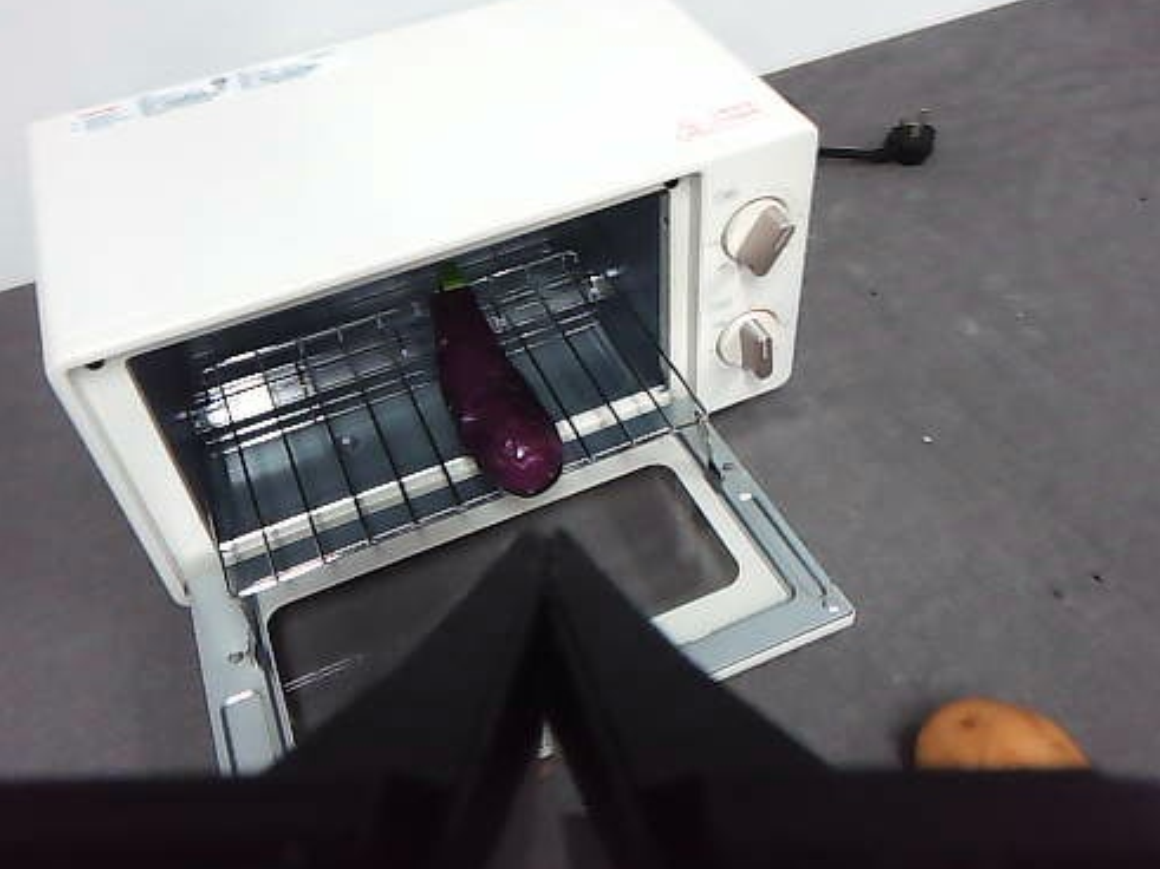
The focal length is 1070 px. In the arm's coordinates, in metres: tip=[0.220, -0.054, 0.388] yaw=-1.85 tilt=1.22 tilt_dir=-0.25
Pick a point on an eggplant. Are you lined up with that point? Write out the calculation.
Eggplant: pixel (494, 402)
Going straight down, the gripper lands: below the image
Gap right in the image ≈ -0.045 m
Gap up in the image ≈ 0.302 m
Image right, in the arm's axes = (cos(yaw), sin(yaw)) = (cos(-1.85), sin(-1.85)) = (-0.276, -0.961)
Image up, in the arm's axes = (-sin(yaw), cos(yaw)) = (0.961, -0.276)
Move = gap right · image right + gap up · image up = -0.045 · (-0.276, -0.961) + 0.302 · (0.961, -0.276) = (0.303, -0.040) m
Target = tip + move = (0.220, -0.054) + (0.303, -0.040) = (0.523, -0.094) m
Length of the move = √(0.303² + (-0.040)²) = 0.306 m
Lined up (within 0.02 m)? 0.306 ≥ 0.02, so no
